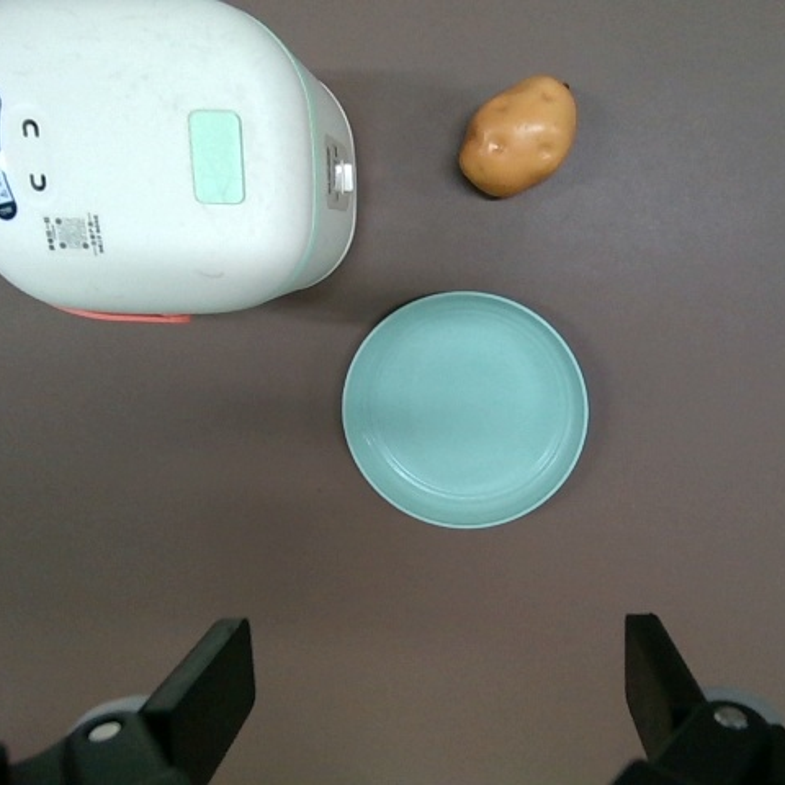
Q: Suppose the robot wants the potato at x=519, y=138 dead centre in its view. Should it rotate the camera right or left?
A: Right.
Q: For the pale green button at x=218, y=159 to have a smaller x coordinate than the potato at x=519, y=138, which way must the x-axis increase across the image: left or right?
A: Right.
Q: If you push the pale green button at x=218, y=159 sideways from its left side, as seen from the camera, does it move away from the gripper or toward the gripper?
A: Toward the gripper.
